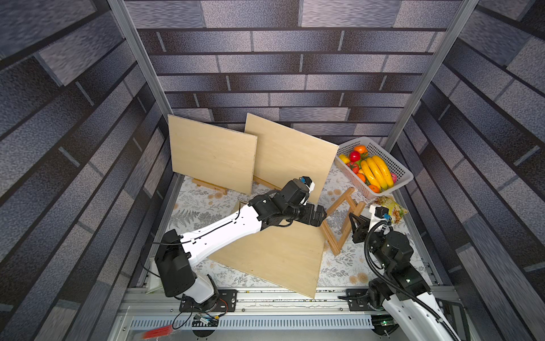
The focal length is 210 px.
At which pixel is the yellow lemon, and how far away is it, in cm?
(343, 156), 112.5 cm
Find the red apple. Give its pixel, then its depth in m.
(355, 155), 1.071 m
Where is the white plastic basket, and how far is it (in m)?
(370, 167), 1.053 m
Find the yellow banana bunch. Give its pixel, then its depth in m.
(375, 169), 1.035 m
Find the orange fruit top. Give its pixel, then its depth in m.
(362, 149), 1.130 m
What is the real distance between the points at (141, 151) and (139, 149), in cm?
1.2
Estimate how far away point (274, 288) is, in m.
0.79
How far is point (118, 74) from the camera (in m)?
0.73
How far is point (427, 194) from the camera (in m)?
0.91
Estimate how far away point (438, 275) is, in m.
0.86
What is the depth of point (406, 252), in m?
0.54
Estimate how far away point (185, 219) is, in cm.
96.6
